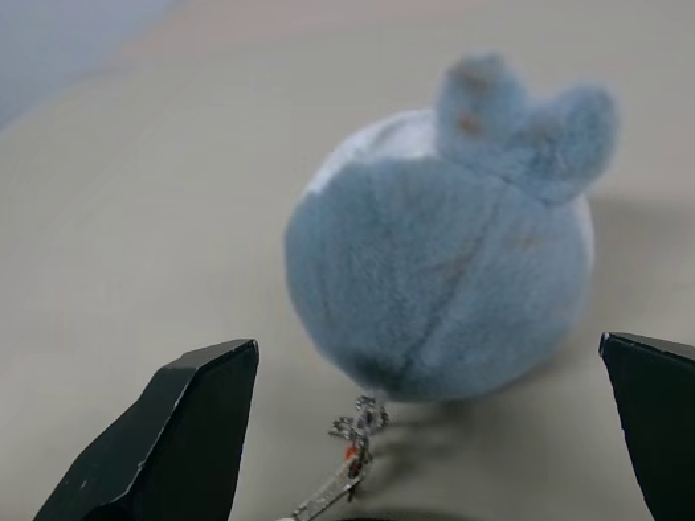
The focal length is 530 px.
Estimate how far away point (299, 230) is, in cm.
12.4
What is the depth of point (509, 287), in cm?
10.6
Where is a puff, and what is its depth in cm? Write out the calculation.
Pixel: (444, 253)
Edges: (395, 396), (497, 58)
Size in the image = √((497 − 395)² + (396 − 58)²) = 353 px
True size ≈ 7.5 cm
Distance from the camera = focal length × true size ÷ size in the image = 530 × 7.5 ÷ 353 = 11.3 cm
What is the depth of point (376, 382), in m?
0.12
